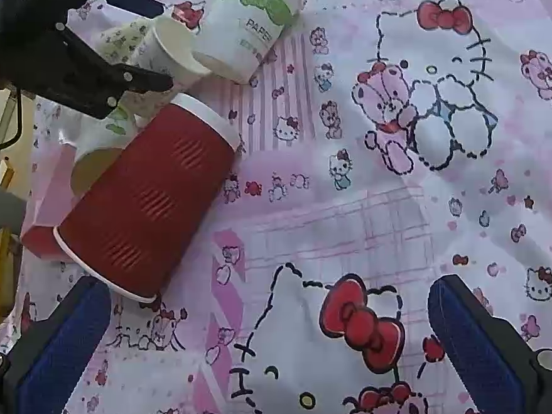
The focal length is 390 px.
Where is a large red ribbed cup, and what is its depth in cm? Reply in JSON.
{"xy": [132, 226], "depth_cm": 22.7}
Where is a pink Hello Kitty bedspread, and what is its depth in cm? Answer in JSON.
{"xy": [523, 87], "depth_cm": 19.3}
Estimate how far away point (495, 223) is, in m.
0.178
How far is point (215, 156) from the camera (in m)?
0.256
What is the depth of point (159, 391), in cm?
22.0
